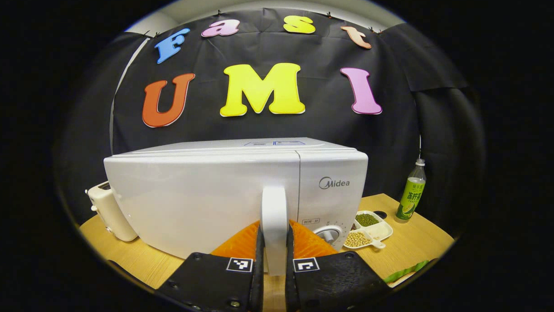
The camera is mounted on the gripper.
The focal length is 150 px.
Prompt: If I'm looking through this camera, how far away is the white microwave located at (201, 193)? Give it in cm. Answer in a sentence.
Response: From the viewpoint of this photo, the white microwave located at (201, 193) is 12.4 cm away.

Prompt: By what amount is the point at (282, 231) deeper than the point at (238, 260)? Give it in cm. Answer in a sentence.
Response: The camera's distance to the point at (282, 231) is greater than its distance to the point at (238, 260) by 4.2 cm.

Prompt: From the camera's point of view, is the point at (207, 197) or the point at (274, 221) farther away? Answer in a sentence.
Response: Seen from the camera, of the point at (274, 221) and the point at (207, 197) the further one is the point at (207, 197).

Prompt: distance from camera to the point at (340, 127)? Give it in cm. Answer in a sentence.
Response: Judging by eye, the point at (340, 127) is 53.0 cm from the camera.

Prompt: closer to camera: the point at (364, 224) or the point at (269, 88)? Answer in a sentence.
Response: Between the point at (364, 224) and the point at (269, 88), the one that comes first in depth is the point at (364, 224).

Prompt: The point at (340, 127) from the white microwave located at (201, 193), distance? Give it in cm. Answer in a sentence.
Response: distance from the point at (340, 127) to the white microwave located at (201, 193) is roughly 54.9 cm

